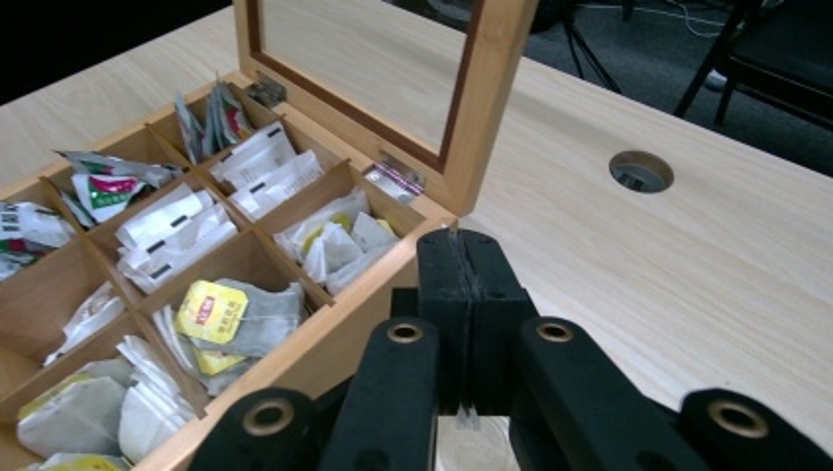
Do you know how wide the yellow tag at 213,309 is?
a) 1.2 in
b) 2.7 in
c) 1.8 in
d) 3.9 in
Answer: a
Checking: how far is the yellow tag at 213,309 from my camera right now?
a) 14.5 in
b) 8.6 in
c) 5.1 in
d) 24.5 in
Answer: b
